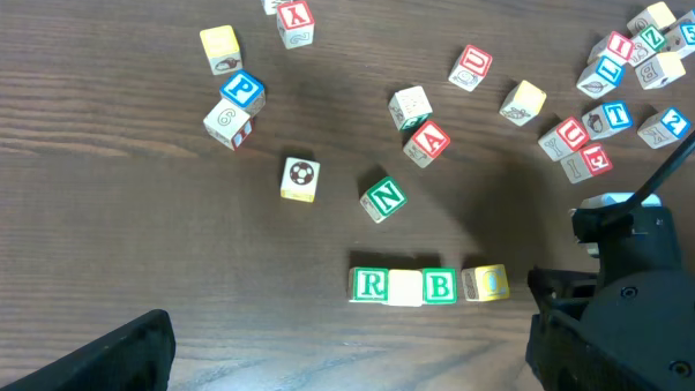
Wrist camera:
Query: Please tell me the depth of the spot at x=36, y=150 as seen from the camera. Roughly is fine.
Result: approximately 33 cm
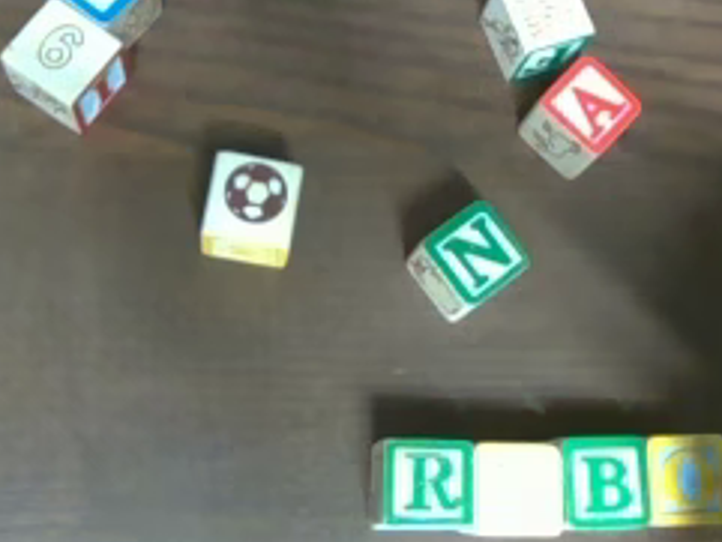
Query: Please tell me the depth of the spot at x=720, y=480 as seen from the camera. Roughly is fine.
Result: approximately 33 cm
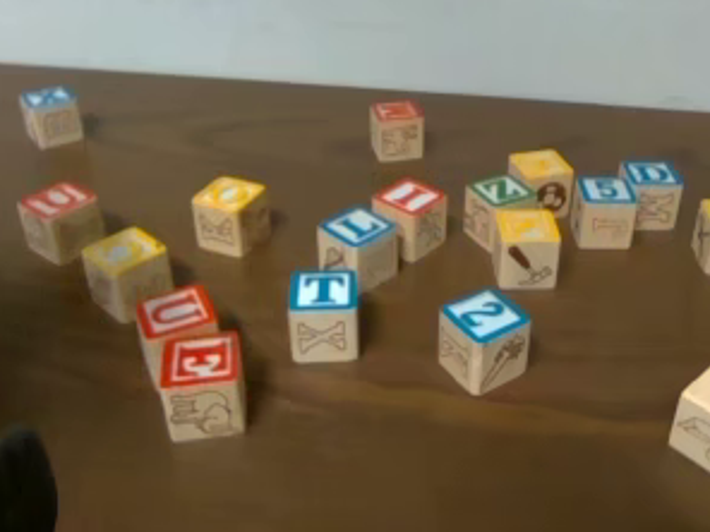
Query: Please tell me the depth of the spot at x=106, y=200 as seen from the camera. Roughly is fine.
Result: approximately 49 cm
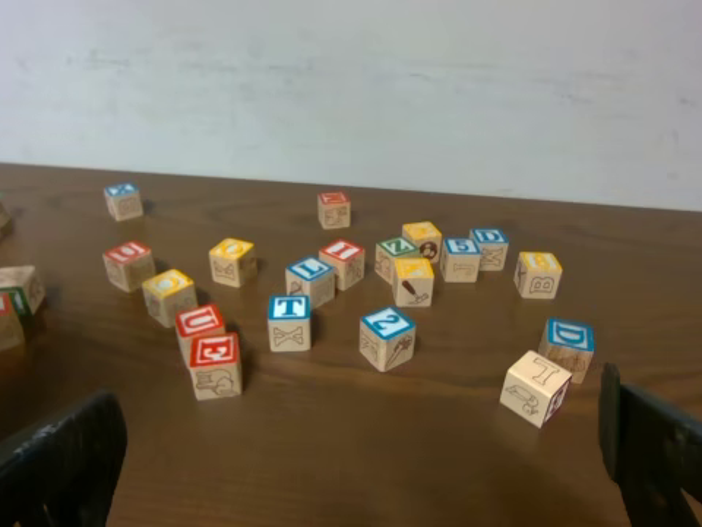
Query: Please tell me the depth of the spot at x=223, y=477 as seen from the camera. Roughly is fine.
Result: approximately 27 cm
